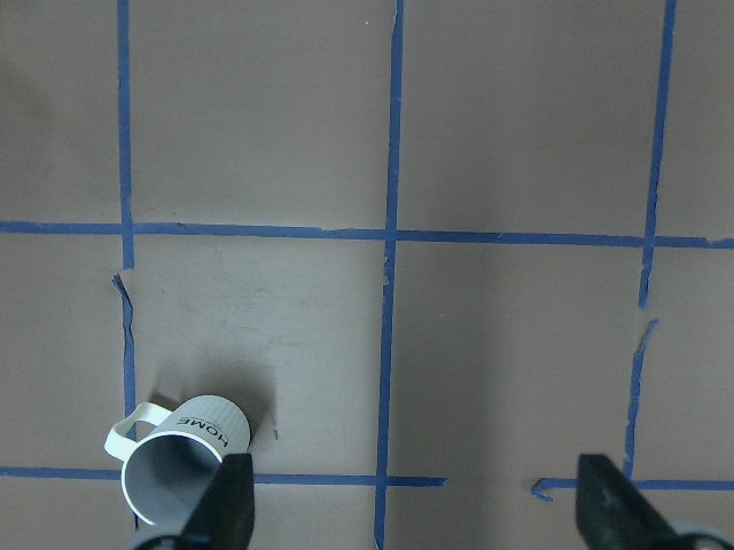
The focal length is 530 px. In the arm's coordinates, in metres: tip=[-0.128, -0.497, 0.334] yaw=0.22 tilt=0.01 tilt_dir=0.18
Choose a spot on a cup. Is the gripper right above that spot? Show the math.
Cup: at (169, 466)
Going straight down, the gripper lands at: (379, 299)
Error right in the image ≈ -0.189 m
Error up in the image ≈ -0.143 m
Image right, in the arm's axes = (cos(yaw), sin(yaw)) = (cos(0.22), sin(0.22)) = (0.976, 0.218)
Image up, in the arm's axes = (-sin(yaw), cos(yaw)) = (-0.218, 0.976)
Move = error right × image right + error up × image up = -0.189 × (0.976, 0.218) + (-0.143) × (-0.218, 0.976) = (-0.153, -0.181) m
Target = tip + move = (-0.128, -0.497) + (-0.153, -0.181) = (-0.281, -0.678) m
Length of the move = √((-0.153)² + (-0.181)²) = 0.237 m
Lined up (within 0.02 m)? 0.237 ≥ 0.02, so no
